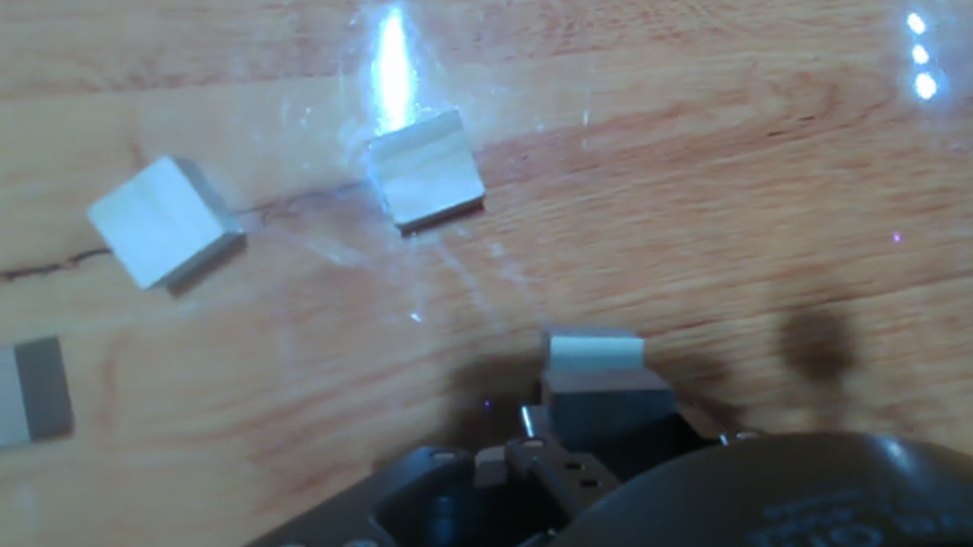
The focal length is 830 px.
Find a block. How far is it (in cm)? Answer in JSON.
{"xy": [162, 220], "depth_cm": 25.3}
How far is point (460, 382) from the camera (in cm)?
28.7
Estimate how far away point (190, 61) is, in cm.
28.2
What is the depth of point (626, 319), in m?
0.290
